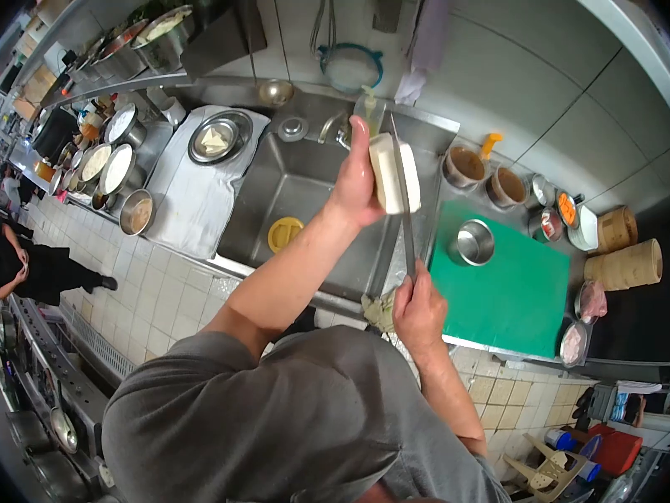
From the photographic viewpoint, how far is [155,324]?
1678 mm

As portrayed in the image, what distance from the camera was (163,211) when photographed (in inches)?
31.12

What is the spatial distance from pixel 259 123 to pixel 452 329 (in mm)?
924

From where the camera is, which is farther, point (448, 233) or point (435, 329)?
point (448, 233)

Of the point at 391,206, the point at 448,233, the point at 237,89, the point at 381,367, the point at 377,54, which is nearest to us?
the point at 391,206

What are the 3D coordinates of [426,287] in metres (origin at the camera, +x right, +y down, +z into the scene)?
(0.128, 0.050, 0.343)

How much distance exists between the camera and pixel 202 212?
30.29 inches

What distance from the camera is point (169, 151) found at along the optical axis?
83.2 centimetres

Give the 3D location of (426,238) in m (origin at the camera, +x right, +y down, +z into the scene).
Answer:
(0.274, -0.038, 0.735)

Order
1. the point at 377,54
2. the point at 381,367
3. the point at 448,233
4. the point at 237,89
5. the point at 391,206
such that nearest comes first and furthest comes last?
the point at 391,206
the point at 381,367
the point at 377,54
the point at 448,233
the point at 237,89

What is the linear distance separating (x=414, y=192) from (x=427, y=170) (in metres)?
0.619

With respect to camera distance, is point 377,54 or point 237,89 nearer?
point 377,54

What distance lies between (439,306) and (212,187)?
2.548 ft

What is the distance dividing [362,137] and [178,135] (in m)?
0.945

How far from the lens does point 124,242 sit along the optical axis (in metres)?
1.913

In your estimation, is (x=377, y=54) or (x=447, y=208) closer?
(x=377, y=54)

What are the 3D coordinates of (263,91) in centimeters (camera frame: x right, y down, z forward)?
(-22.2, -49.6, 67.0)

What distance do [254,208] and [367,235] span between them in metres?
0.470

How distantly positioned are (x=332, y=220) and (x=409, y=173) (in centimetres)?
12.3

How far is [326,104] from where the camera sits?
0.818m

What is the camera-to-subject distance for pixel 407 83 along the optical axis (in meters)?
0.533

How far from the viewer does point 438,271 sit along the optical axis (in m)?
0.675

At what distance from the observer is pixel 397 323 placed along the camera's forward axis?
0.371 metres
